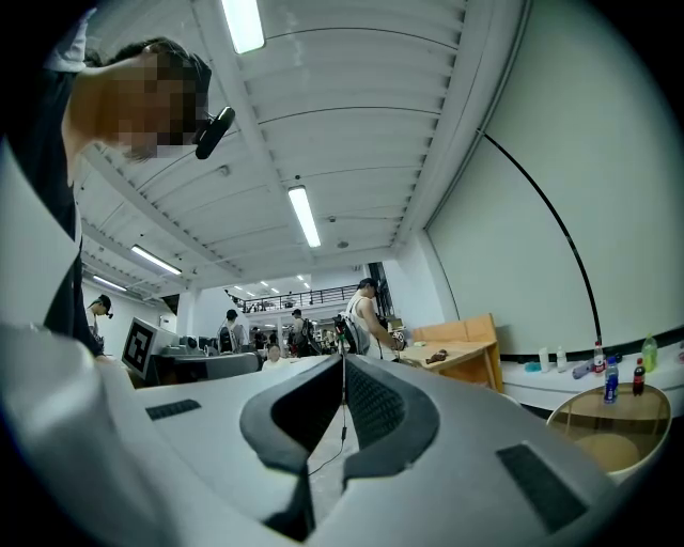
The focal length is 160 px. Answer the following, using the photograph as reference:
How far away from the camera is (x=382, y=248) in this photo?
3.77 m

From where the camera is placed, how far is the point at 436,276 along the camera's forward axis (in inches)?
93.71

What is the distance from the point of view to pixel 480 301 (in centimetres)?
166.5

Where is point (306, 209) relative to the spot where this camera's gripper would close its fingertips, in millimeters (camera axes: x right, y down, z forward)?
(-462, -825, 1774)

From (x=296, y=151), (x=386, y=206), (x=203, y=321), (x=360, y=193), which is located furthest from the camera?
(x=203, y=321)

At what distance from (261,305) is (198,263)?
1957 mm

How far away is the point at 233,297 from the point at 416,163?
5.19 m

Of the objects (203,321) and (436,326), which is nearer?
(436,326)

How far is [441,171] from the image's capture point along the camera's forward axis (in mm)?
1605

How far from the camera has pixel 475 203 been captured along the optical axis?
58.41 inches

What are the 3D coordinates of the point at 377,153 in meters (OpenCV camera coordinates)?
(0.382, -1.409, 1.647)

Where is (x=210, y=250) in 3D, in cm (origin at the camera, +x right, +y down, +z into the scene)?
(-264.7, -45.6, 267.0)

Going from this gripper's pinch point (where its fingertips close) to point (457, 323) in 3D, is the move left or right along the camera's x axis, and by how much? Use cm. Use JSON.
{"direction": "right", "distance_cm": 141.1}

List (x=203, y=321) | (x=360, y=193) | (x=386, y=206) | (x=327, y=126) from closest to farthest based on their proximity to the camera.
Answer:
(x=327, y=126), (x=360, y=193), (x=386, y=206), (x=203, y=321)

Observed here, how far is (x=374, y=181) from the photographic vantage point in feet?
6.65

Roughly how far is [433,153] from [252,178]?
7.160ft

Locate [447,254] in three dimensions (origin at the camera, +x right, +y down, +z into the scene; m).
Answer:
(1.526, -0.283, 2.214)

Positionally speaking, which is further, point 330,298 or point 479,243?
point 330,298

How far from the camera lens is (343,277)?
4.44 metres

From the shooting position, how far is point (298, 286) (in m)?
4.38

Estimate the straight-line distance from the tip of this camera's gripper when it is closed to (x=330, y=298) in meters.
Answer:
4.36

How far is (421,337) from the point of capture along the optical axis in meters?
2.75

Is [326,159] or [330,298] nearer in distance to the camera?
[326,159]

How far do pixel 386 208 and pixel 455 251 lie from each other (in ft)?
4.20

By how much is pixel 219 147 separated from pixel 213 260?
234.5cm

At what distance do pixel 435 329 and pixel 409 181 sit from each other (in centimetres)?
226.0

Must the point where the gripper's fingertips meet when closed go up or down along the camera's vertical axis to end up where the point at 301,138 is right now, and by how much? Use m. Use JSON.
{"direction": "up", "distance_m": 1.428}
